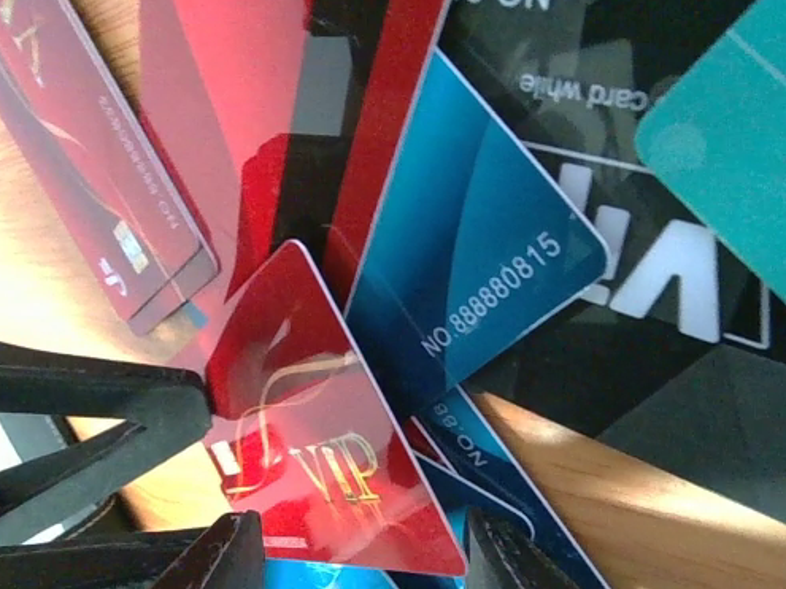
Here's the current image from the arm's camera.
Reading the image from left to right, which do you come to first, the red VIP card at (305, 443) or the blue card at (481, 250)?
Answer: the red VIP card
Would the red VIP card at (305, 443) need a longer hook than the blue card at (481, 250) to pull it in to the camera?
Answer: yes
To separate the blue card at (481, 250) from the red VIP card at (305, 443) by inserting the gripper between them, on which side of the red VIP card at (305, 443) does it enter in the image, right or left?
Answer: right
